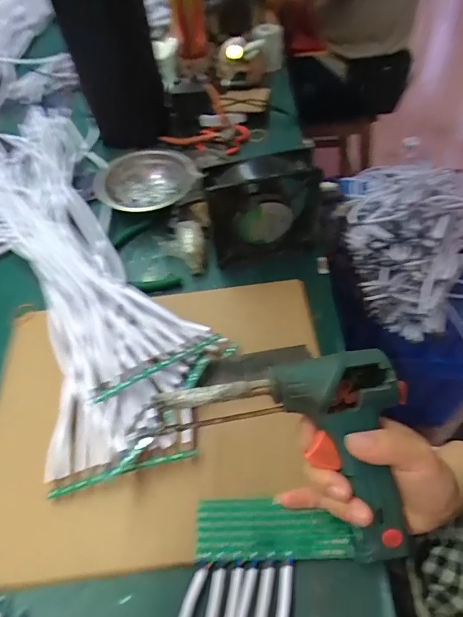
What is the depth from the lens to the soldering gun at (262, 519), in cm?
29.7
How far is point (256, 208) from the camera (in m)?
0.413
